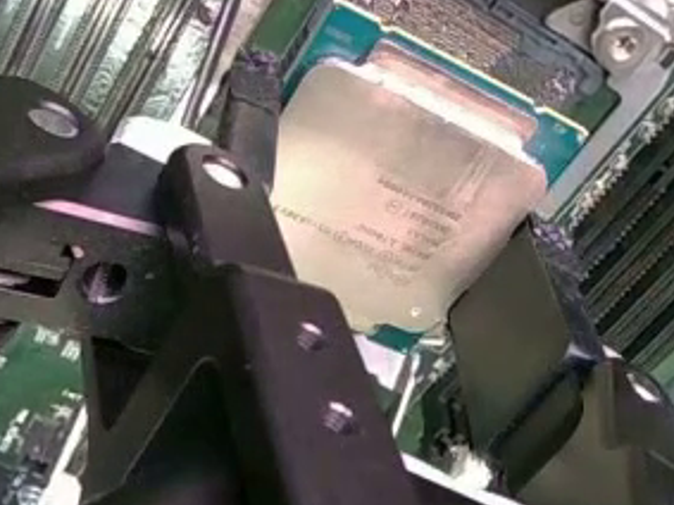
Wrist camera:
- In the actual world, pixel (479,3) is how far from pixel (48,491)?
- ~15.8 cm
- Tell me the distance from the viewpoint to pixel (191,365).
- ~8.9 cm
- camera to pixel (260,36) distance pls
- ~17.0 cm
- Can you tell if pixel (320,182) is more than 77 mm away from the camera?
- Yes
